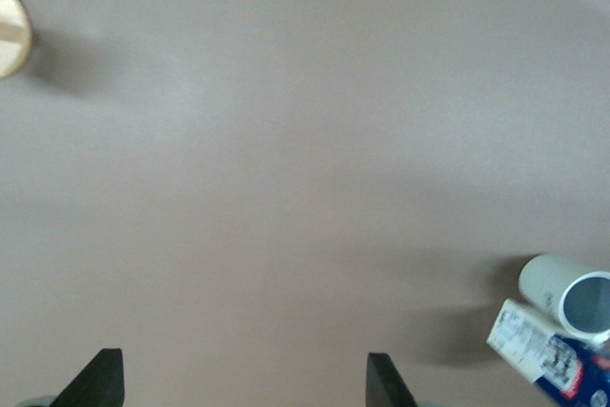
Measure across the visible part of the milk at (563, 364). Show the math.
True size ≈ 7.3 cm
Opposite edges: (542, 390), (582, 343)
Size in pixels = √((582 − 542)² + (390 − 343)²) = 62 px
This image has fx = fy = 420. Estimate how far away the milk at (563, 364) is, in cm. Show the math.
Distance from the camera = focal length × true size / size in pixels = 420 × 7.3 / 62 = 49.5 cm
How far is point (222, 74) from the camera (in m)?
0.547
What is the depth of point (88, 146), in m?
0.571
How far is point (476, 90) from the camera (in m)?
0.544
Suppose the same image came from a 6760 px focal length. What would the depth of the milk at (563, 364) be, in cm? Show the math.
Distance from the camera = focal length × true size / size in pixels = 6760 × 7.3 / 62 = 795.9 cm
